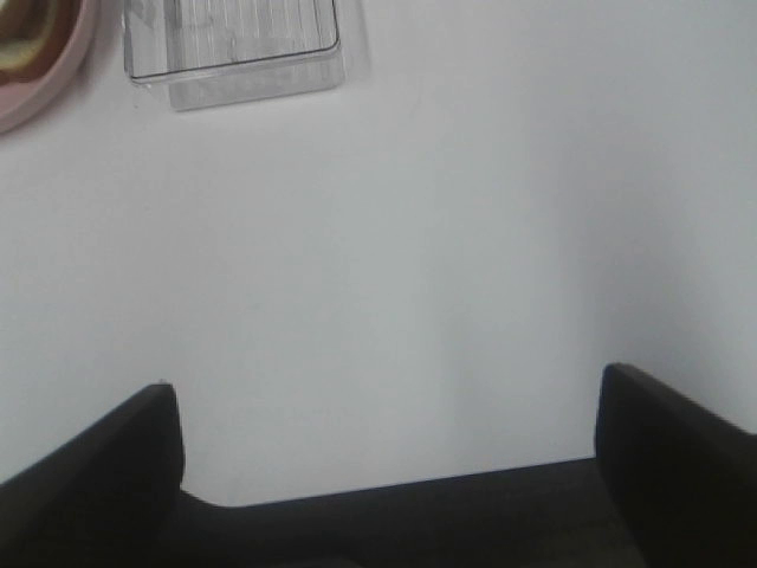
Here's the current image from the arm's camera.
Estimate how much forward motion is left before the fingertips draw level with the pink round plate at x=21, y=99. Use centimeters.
30.0
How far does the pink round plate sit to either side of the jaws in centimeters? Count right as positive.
-22.3
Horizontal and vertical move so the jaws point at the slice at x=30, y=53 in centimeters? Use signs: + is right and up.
-22.4, +6.1
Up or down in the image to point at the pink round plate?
up
